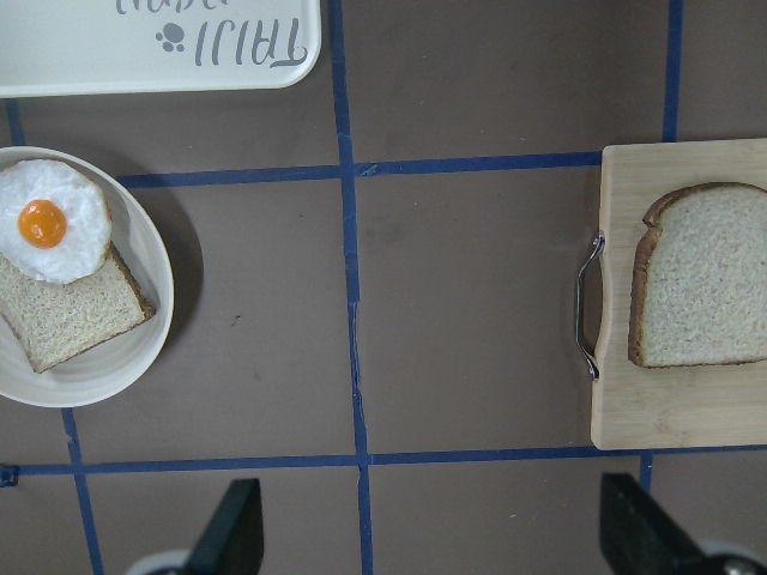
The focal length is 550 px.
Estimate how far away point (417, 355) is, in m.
0.45
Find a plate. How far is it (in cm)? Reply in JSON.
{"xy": [89, 377], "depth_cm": 44.2}
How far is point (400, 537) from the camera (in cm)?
48.5
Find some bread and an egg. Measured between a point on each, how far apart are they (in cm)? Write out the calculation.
Bread: at (699, 286), depth ≈ 40.5 cm
Egg: at (54, 212), depth ≈ 39.5 cm
Gap across the image ≈ 46.9 cm
Depth gap = 40.5 - 39.5 = 1.0 cm
Distance = √(gap across the image² + depth gap²) = √(46.9² + 1.0²) = 46.9 cm
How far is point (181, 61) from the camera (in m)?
0.40
